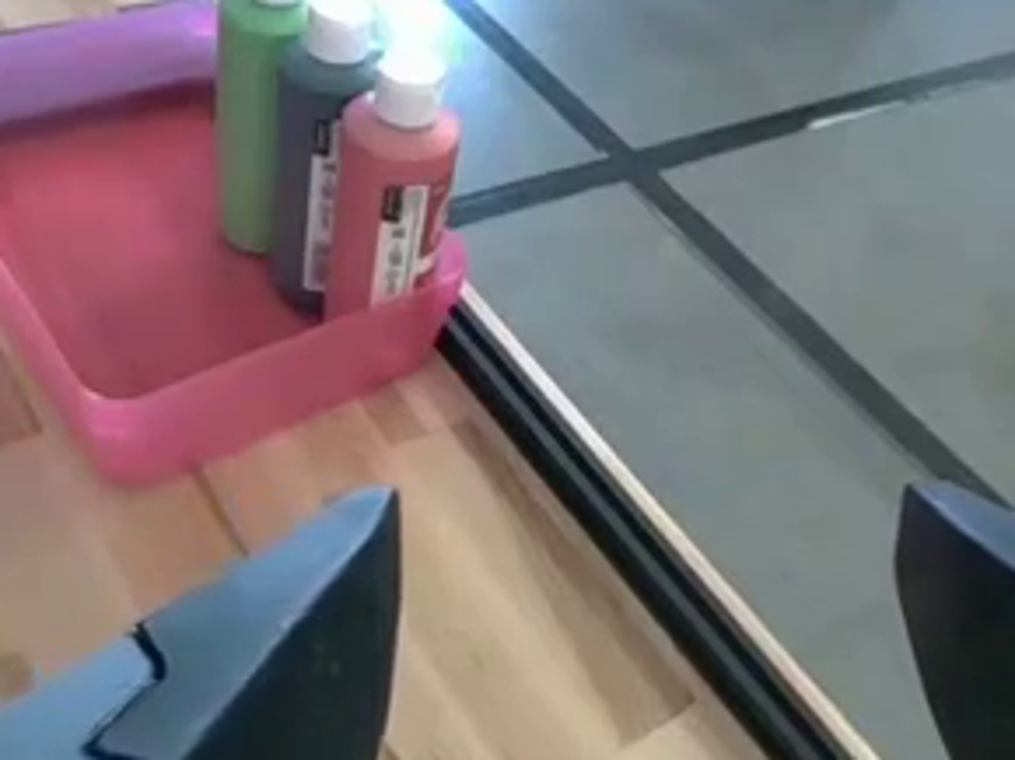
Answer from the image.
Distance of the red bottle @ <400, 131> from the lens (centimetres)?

approx. 46.6 cm

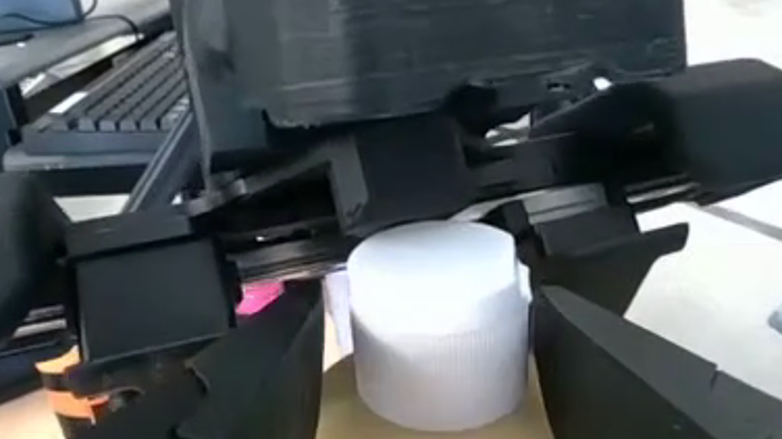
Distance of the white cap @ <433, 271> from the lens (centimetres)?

approx. 9.9 cm

